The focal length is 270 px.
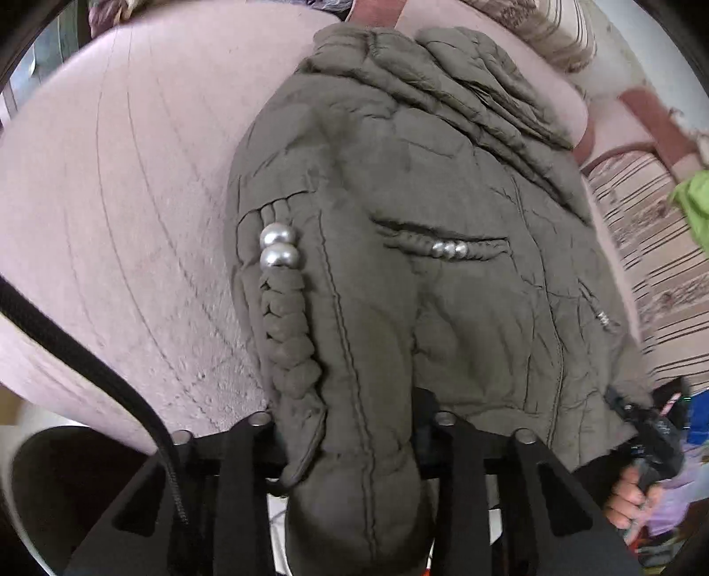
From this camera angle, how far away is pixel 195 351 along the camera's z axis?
0.119m

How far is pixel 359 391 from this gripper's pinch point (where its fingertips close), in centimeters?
5.8

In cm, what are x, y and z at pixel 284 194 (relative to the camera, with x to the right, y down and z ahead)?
(-2.6, -3.9, 9.6)

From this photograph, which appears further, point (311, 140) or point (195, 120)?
point (195, 120)

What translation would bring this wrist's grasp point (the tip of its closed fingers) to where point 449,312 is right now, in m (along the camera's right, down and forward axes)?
(0.055, -0.026, 0.019)

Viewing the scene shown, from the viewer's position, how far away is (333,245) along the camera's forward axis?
0.090 meters

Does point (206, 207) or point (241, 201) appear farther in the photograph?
point (206, 207)

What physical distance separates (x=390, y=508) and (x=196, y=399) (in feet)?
0.345

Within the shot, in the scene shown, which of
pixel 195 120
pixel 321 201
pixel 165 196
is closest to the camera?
pixel 321 201

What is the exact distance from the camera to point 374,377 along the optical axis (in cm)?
7.6

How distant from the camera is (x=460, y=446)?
63 mm

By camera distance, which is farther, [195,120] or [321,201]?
[195,120]

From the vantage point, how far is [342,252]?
0.090 meters

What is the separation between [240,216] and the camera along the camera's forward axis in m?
0.097

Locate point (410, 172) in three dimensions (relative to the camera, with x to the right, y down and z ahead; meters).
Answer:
(0.036, -0.079, 0.157)

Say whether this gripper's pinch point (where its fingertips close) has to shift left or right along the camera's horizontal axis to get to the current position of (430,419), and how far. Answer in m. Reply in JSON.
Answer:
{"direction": "right", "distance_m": 0.024}

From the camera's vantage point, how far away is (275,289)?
8.0 centimetres

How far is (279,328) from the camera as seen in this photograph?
0.251ft

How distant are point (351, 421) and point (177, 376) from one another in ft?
0.321

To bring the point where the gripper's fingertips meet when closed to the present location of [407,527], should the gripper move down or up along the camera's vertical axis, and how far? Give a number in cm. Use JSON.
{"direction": "down", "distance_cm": 2.7}

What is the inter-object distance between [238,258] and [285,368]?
46mm

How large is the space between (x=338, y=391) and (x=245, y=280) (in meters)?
0.048

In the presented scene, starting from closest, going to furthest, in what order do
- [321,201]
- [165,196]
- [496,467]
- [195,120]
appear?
1. [496,467]
2. [321,201]
3. [165,196]
4. [195,120]

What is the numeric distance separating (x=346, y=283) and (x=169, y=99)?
26.1cm

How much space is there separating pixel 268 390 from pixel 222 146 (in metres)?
0.177

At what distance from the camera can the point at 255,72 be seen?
0.668ft

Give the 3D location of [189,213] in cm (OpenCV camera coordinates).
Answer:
(-9.9, -5.0, 13.7)
